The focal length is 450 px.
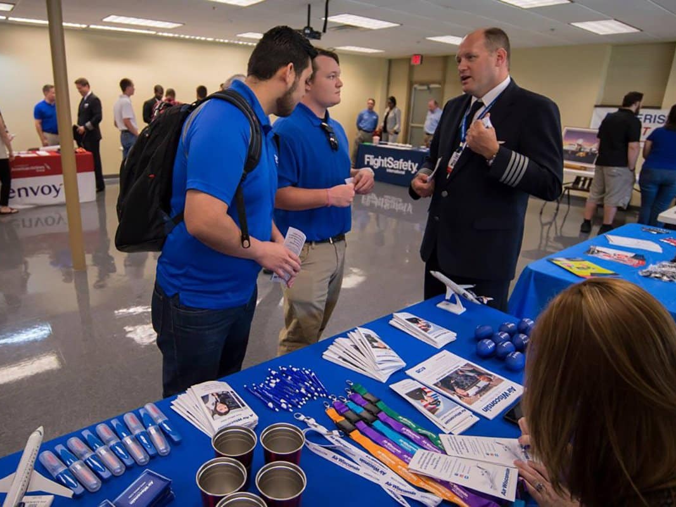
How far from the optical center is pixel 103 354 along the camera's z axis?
261 centimetres

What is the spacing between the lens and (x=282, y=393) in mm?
1135

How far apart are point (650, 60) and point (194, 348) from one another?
9.48 metres

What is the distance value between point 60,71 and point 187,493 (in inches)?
143

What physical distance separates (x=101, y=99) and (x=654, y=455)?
975 centimetres

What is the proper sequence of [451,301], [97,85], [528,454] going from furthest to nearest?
[97,85]
[451,301]
[528,454]

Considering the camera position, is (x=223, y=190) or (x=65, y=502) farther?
(x=223, y=190)

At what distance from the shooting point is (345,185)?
187 centimetres

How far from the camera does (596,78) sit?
8376 mm

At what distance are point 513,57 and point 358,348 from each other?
386 inches

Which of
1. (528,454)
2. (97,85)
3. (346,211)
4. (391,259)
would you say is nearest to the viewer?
(528,454)

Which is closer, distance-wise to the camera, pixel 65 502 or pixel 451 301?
pixel 65 502

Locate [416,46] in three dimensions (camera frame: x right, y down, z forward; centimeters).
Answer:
(167, -441, 965)

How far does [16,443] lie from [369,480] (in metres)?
1.80

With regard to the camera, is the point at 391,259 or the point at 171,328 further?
the point at 391,259

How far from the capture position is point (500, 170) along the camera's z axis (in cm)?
169

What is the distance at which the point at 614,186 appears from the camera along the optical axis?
555 centimetres

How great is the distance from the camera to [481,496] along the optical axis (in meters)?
0.89

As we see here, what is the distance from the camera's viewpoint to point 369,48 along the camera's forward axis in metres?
10.1

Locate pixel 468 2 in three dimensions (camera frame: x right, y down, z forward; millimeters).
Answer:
(1562, -3006, 5449)

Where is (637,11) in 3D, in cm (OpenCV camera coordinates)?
(358, -289, 550)

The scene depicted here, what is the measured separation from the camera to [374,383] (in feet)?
4.02

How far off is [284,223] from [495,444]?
132 centimetres
